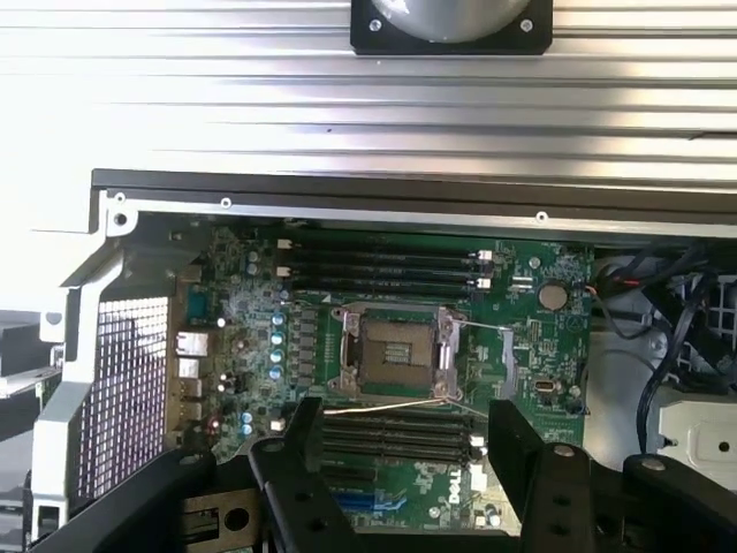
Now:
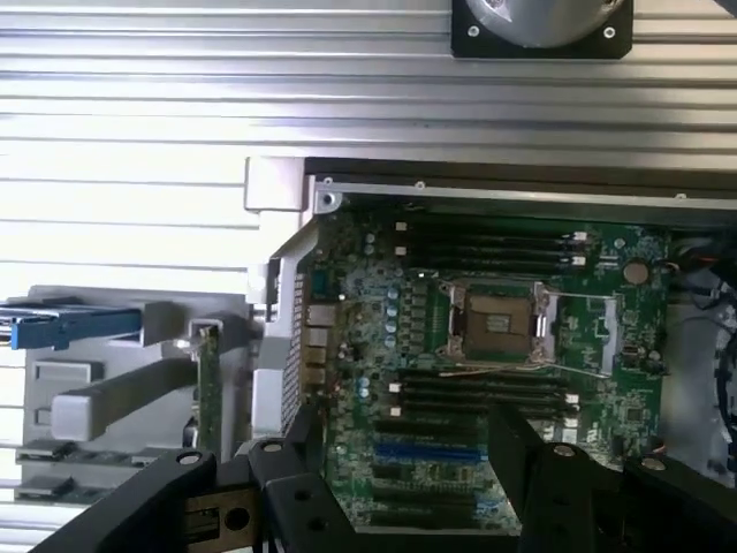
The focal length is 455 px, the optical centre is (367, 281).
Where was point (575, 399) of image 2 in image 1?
[480, 441]
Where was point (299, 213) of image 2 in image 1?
[90, 235]
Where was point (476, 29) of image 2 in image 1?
[377, 23]
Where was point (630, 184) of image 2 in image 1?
[479, 200]
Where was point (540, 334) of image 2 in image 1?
[444, 366]
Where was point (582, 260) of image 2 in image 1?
[487, 283]
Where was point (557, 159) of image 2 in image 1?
[470, 167]
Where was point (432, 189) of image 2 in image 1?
[240, 207]
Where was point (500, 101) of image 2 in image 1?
[406, 103]
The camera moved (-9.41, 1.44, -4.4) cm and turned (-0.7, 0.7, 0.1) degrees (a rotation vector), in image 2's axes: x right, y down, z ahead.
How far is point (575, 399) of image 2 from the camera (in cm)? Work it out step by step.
In image 1: (480, 441)
Lens distortion: small
With the camera's turn undone = (480, 441) rotated by (0.7, -0.7, -0.1) degrees = (474, 434)
Parallax in x = 474 - 575 = -101 px
Pixels from centre = 474 - 367 = 107 px
Depth = (focal length · move right - pixels from centre · move ahead) / parallax = (455 · (-9.41) - 107 · (-4.4)) / (-101) = (-4281.55 - (-470.8)) / (-101) = -3810.75 / (-101) = 37.7 cm
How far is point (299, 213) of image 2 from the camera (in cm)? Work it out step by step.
In image 1: (90, 235)
Lens distortion: small
With the camera's turn undone = (90, 235) rotated by (0.7, -0.7, -0.1) degrees = (82, 229)
Parallax in x = 82 - 299 = -217 px
Pixels from centre = 82 - 367 = -285 px
Depth = (focal length · move right - pixels from centre · move ahead) / parallax = (455 · (-9.41) - (-285) · (-4.4)) / (-217) = (-4281.55 - 1254) / (-217) = -5535.55 / (-217) = 25.5 cm
